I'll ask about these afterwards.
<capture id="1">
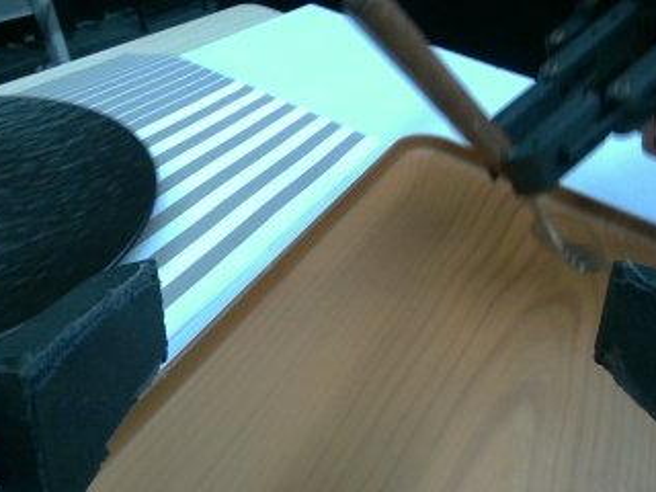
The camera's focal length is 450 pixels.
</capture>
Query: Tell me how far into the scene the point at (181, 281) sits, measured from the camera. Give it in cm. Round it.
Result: 24 centimeters.
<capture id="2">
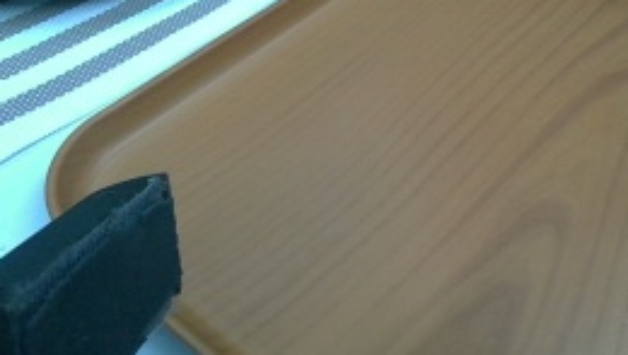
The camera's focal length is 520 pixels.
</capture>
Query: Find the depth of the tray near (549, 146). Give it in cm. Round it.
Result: 19 centimeters.
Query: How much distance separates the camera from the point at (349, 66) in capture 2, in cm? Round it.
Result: 22 centimeters.
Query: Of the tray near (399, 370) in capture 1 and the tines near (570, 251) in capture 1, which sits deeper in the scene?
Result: The tines.
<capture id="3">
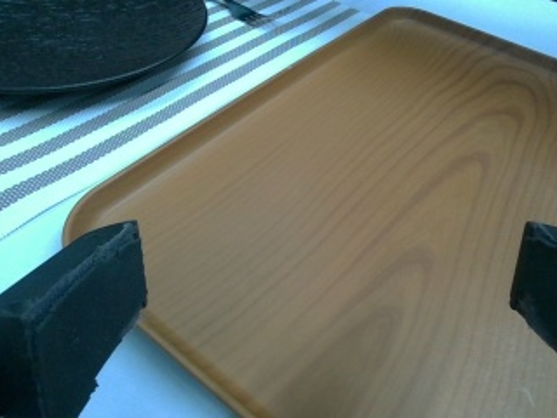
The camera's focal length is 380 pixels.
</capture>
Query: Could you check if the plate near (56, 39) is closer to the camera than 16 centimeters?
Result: Nope.
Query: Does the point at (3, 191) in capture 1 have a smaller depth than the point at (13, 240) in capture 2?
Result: Nope.
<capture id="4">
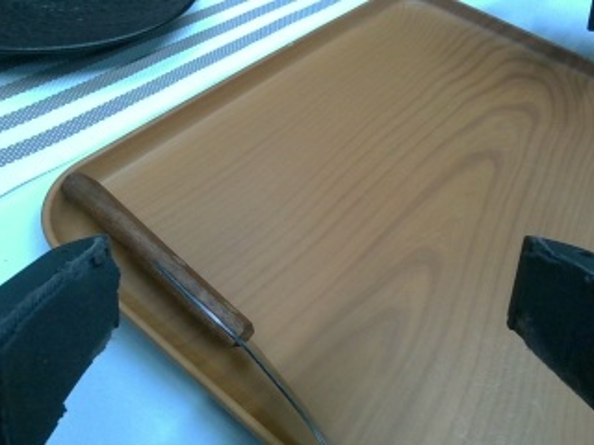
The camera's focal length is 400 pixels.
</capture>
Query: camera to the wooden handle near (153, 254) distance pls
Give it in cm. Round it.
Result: 15 centimeters.
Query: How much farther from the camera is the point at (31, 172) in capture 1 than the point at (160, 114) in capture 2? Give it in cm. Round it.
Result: 7 centimeters.
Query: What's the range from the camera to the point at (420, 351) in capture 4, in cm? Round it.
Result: 16 centimeters.
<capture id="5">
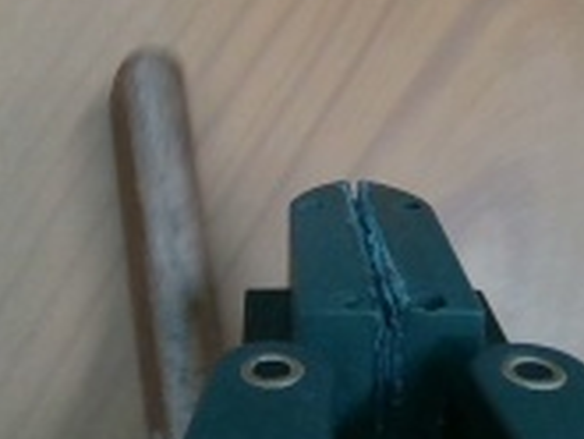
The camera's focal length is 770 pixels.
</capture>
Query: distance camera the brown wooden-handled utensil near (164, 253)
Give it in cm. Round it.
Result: 12 centimeters.
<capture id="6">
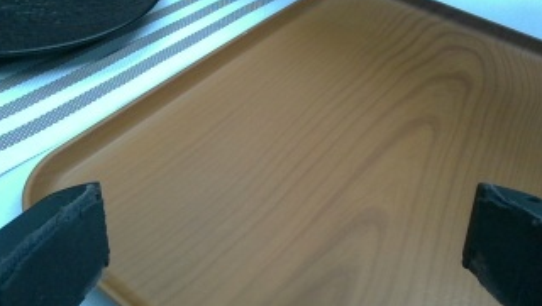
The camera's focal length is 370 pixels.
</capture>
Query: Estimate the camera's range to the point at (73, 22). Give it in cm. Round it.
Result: 26 centimeters.
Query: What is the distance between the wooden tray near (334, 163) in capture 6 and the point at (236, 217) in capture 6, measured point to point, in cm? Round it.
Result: 7 centimeters.
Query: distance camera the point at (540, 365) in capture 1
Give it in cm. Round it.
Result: 22 centimeters.
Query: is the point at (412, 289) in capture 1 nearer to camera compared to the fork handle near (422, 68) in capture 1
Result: Nope.
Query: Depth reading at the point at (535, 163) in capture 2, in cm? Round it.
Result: 19 centimeters.
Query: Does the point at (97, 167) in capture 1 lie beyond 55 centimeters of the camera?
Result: Nope.
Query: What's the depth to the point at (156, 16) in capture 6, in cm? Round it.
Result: 30 centimeters.
